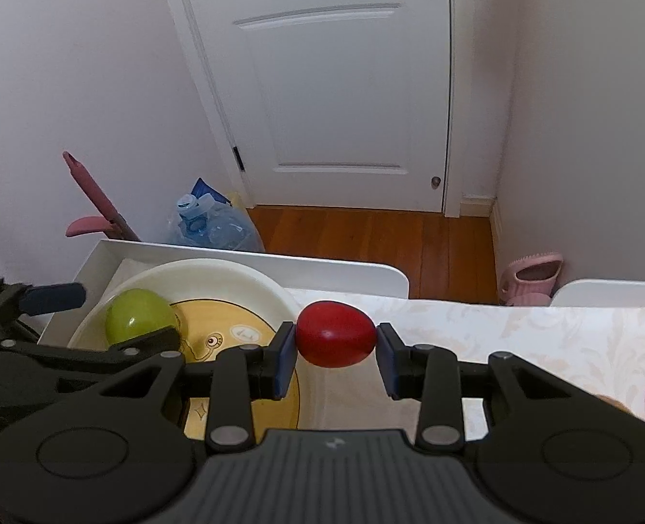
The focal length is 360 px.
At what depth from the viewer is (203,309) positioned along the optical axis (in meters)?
0.265

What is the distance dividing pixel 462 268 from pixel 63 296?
117.0 centimetres

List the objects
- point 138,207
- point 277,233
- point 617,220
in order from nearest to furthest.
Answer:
point 617,220 < point 138,207 < point 277,233

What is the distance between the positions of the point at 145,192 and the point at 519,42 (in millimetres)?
1152

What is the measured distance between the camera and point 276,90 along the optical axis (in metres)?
1.068

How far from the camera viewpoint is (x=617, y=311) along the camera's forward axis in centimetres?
20.2

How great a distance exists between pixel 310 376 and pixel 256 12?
41.08 inches

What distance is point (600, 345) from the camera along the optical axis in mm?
197

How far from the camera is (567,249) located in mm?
548

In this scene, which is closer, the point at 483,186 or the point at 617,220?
the point at 617,220

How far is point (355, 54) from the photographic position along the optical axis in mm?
919

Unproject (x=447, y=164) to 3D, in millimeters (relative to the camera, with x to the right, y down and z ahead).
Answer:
(428, -330, 1149)

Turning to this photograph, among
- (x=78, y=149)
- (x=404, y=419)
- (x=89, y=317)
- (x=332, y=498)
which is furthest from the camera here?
(x=78, y=149)

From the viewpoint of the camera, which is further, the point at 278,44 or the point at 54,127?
the point at 278,44

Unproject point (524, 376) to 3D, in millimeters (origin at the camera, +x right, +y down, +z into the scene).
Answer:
(51, 30, 79)

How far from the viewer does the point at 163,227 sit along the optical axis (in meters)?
1.062

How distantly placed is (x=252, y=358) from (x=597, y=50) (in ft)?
1.981

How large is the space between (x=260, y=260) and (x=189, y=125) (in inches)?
41.40

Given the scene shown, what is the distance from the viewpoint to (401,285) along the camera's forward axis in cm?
23.8

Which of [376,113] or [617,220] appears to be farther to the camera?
[376,113]

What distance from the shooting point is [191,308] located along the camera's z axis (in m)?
0.267

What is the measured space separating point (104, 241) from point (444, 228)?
3.940ft

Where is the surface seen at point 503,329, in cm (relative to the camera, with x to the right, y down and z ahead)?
(12.3, 4.8, 22.2)
